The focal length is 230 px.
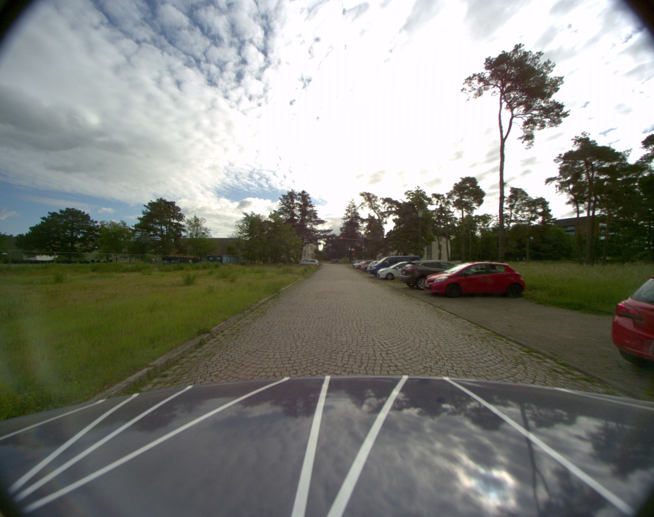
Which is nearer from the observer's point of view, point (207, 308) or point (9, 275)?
point (207, 308)

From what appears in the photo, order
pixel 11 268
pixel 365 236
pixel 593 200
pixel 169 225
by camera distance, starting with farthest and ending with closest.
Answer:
pixel 365 236 > pixel 169 225 > pixel 593 200 > pixel 11 268

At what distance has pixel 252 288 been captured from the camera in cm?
1206

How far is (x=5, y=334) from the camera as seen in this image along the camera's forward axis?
485 centimetres

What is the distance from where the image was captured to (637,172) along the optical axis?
105ft

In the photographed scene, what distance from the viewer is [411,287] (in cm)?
1370

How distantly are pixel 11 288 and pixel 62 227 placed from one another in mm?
78590

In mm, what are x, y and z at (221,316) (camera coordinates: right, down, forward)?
(-2863, 1471, 6148)

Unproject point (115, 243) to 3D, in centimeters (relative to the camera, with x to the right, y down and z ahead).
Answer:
(-6210, -499, 6694)

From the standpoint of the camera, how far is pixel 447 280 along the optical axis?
9.67 meters

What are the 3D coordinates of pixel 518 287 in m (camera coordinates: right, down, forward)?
(7.94, 1.09, 9.61)

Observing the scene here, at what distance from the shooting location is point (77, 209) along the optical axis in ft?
233

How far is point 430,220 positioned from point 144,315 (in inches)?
2212

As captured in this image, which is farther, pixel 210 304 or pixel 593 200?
pixel 593 200

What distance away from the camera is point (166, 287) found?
1273 centimetres

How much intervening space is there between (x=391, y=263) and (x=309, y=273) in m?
8.68

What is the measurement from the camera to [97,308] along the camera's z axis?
720cm

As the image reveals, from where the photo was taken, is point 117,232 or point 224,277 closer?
point 224,277

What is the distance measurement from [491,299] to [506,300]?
21.3 inches

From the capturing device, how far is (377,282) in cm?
1706

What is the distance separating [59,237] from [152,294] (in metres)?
86.5

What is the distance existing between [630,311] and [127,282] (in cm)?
2068

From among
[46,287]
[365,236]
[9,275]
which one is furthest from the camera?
[365,236]
